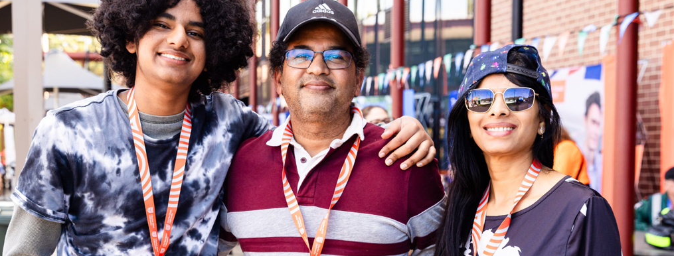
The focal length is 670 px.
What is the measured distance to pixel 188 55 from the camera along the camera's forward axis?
227cm

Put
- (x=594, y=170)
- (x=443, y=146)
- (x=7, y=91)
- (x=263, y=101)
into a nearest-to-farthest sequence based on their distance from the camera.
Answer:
1. (x=594, y=170)
2. (x=443, y=146)
3. (x=7, y=91)
4. (x=263, y=101)

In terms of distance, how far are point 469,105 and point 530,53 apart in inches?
9.2

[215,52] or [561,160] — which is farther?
[561,160]

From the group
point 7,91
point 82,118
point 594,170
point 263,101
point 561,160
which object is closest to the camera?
point 82,118

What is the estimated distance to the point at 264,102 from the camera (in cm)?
1861

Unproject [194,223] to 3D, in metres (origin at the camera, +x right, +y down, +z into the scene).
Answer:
(-0.48, 0.32, 2.25)

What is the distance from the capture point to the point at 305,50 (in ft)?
7.68

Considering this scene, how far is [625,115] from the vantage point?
3.82 metres

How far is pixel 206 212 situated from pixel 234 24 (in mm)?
787

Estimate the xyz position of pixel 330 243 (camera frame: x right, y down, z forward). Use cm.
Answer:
(-2, 38, 218)

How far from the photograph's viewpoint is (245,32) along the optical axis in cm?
274

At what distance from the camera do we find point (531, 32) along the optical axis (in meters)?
9.34

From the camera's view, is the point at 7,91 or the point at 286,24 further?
the point at 7,91

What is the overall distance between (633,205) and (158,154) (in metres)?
2.80

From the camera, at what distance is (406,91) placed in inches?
276

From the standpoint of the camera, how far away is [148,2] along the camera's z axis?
2.34m

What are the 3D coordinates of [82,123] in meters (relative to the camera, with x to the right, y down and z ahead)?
(-0.83, -0.01, 2.16)

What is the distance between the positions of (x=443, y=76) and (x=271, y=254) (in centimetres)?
785

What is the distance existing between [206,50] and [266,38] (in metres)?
13.7

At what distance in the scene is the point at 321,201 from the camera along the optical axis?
87.5 inches

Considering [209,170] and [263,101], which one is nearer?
[209,170]

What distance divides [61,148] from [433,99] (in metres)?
8.32
